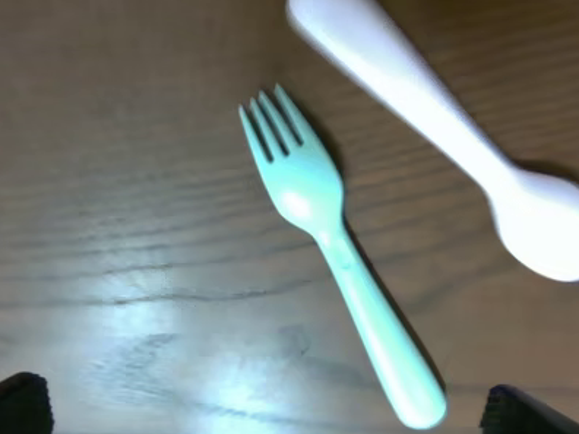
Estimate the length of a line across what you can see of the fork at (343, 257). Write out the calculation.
Physical size ≈ 16.1 cm
Endpoints: (257, 98), (434, 426)
Apparent size = √((434 - 257)² + (426 - 98)²) = 373 px
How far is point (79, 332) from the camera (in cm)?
20.9
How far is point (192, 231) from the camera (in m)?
0.193
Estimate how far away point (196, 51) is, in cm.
17.2
